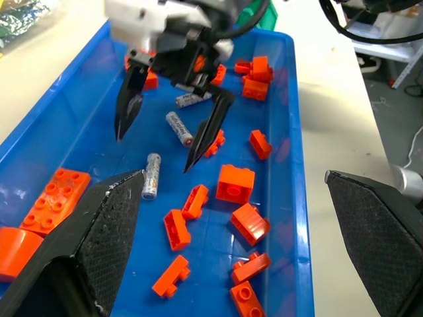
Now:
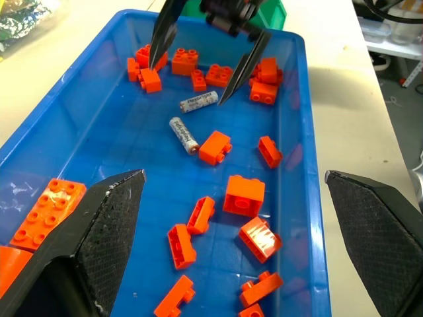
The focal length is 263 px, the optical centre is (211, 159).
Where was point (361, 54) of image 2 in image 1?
[349, 55]
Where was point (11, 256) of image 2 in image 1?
[21, 237]
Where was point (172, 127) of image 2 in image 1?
[168, 121]
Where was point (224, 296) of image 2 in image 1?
[217, 275]
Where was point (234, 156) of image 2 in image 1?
[227, 148]
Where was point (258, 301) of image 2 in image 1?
[247, 278]
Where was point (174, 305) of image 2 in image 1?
[170, 282]
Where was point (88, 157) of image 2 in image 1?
[88, 148]
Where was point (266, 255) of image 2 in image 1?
[256, 238]
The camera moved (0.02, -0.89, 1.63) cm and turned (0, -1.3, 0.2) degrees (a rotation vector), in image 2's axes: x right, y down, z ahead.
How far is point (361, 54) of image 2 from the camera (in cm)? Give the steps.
In image 1: (349, 55)
Lens distortion: small
With the camera's turn undone = (349, 55) rotated by (0, 1.3, -0.2) degrees = (356, 53)
Shift in x = 356 − 361 = -5 px, too small to triangulate
Depth ≈ 45.5 cm
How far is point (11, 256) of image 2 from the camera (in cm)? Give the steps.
In image 1: (21, 237)
Lens distortion: small
With the camera's turn undone = (21, 237) rotated by (0, 1.3, -0.2) degrees = (30, 236)
Shift in y = 236 − 256 = -20 px
Pixels from centre = 236 − 159 = 77 px
Depth = (focal length × move down − pixels from centre × move ahead) ÷ shift = (263 × (-0.89) − 77 × 1.63) ÷ (-20) = (-234.07 − 125.51) ÷ (-20) = -359.58 ÷ (-20) = 18.0 cm
